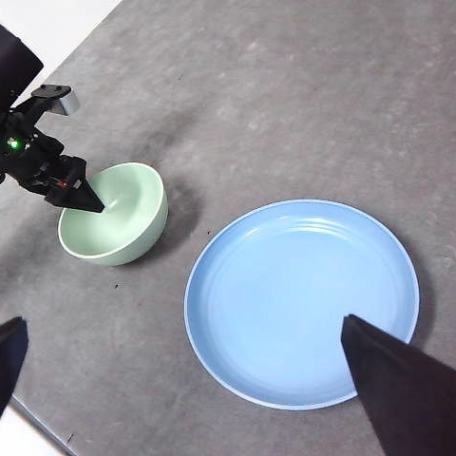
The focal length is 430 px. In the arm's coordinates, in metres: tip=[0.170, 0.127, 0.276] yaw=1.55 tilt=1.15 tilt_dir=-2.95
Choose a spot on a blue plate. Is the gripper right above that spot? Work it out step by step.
Blue plate: at (275, 285)
Where the gripper would land: below the image
Offset right in the image ≈ -0.015 m
Offset up in the image ≈ 0.168 m
Image right, in the arm's axes = (cos(yaw), sin(yaw)) = (cos(1.55), sin(1.55)) = (0.021, 1.000)
Image up, in the arm's axes = (-sin(yaw), cos(yaw)) = (-1.000, 0.021)
Move = offset right × image right + offset up × image up = -0.015 × (0.021, 1.000) + 0.168 × (-1.000, 0.021) = (-0.168, -0.011) m
Goal = tip + move = (0.170, 0.127) + (-0.168, -0.011) = (0.002, 0.116) m
Distance to move = √((-0.168)² + (-0.011)²) = 0.168 m
Lined up (within 0.02 m)? 0.168 ≥ 0.02, so no
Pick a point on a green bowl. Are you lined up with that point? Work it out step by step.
Green bowl: at (114, 237)
Where the gripper would land: below the image
Offset right in the image ≈ -0.197 m
Offset up in the image ≈ 0.281 m
Image right, in the arm's axes = (cos(yaw), sin(yaw)) = (cos(1.55), sin(1.55)) = (0.021, 1.000)
Image up, in the arm's axes = (-sin(yaw), cos(yaw)) = (-1.000, 0.021)
Move = offset right × image right + offset up × image up = -0.197 × (0.021, 1.000) + 0.281 × (-1.000, 0.021) = (-0.285, -0.191) m
Goal = tip + move = (0.170, 0.127) + (-0.285, -0.191) = (-0.115, -0.064) m
Distance to move = √((-0.285)² + (-0.191)²) = 0.343 m
Lined up (within 0.02 m)? 0.343 ≥ 0.02, so no
